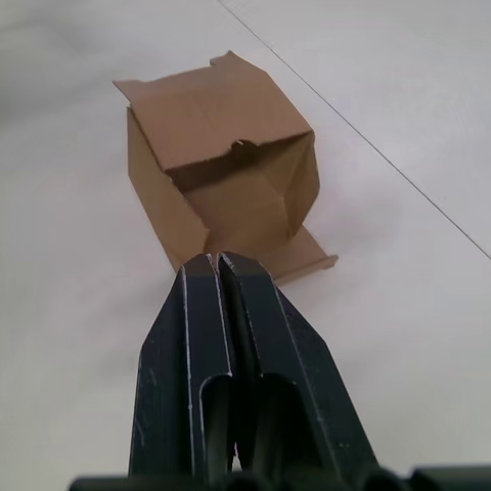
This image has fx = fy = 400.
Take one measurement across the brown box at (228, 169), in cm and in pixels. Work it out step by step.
Physical span ≈ 12.7 cm
Opposite edges: (135, 187), (314, 154)
Span in the image = √((314 - 135)² + (187 - 154)²) = 182 px
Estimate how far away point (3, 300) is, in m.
0.261
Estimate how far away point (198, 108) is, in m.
0.258
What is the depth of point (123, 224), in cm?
29.6
